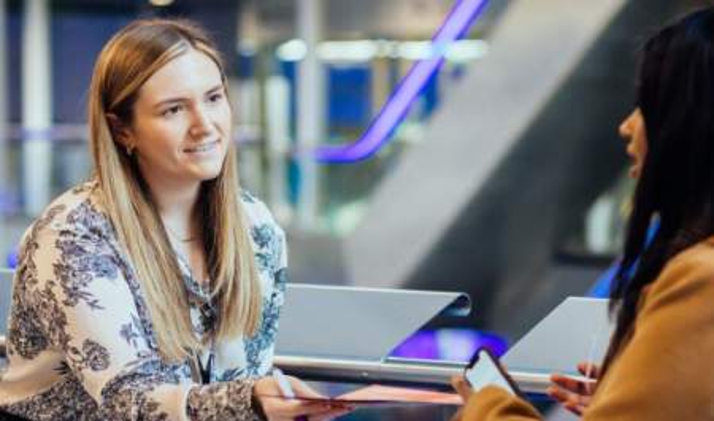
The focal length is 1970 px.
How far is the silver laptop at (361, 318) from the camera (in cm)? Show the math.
Edge pixels: (280, 315), (468, 315)
Real size: about 30.1 cm
Size in pixels = 468 - 280 = 188 px
Distance = focal length * real size / size in pixels = 1970 * 30.1 / 188 = 315.4 cm
